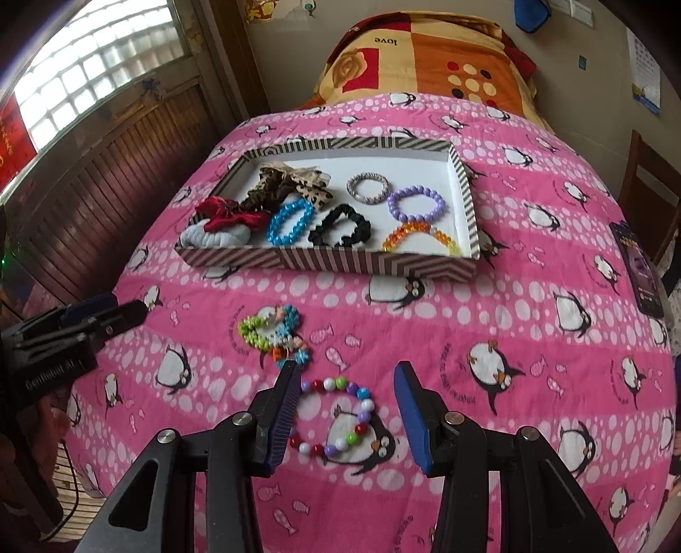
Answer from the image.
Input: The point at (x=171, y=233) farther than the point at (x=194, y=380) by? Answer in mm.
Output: 121 mm
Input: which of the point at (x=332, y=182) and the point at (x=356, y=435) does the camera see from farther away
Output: The point at (x=332, y=182)
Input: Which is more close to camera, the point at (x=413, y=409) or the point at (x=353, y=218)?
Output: The point at (x=413, y=409)
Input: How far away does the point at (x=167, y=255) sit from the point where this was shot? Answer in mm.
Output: 315 mm
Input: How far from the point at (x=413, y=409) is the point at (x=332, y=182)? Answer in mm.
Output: 315 mm
